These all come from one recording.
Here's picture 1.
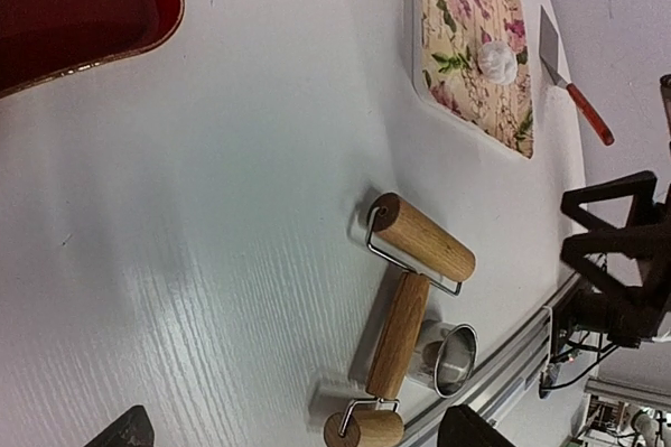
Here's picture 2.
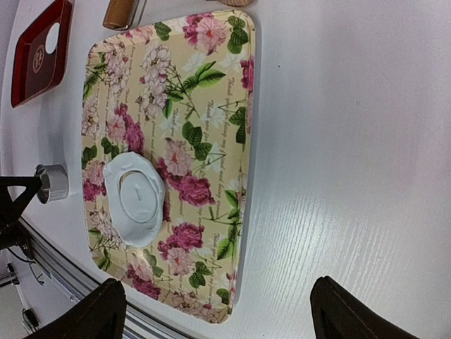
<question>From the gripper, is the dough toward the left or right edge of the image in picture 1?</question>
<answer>Right.</answer>
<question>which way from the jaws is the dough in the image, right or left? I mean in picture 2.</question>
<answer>Left.</answer>
